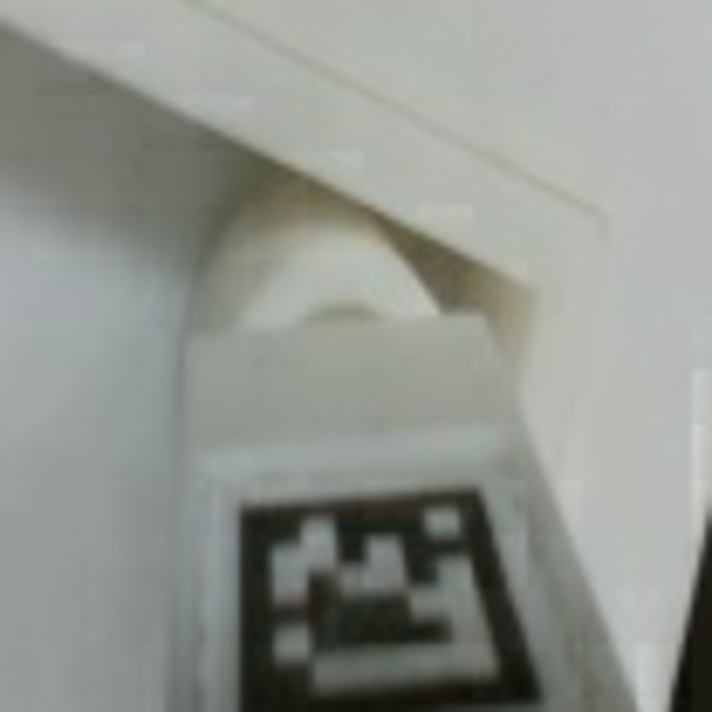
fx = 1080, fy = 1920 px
<question>What's the distance to pixel (592,92) from the camera position, in centimeters? Answer in JSON.</question>
<answer>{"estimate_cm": 12.4}</answer>
<question>I'd like the distance from the camera to pixel (688,167). Use centimeters. Answer in JSON.</question>
<answer>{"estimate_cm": 12.8}</answer>
<question>I need the actual distance from pixel (592,92) to pixel (688,167), not the on-screen one. Use centimeters. Answer in JSON.</question>
<answer>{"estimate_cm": 1.3}</answer>
<question>How far do you reckon pixel (626,564) is from pixel (160,674), in centimeters? Answer in JSON.</question>
<answer>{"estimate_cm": 6.5}</answer>
<question>Which is more close to camera, pixel (694,448) or pixel (160,674)? Answer in JSON.</question>
<answer>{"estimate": "pixel (694,448)"}</answer>
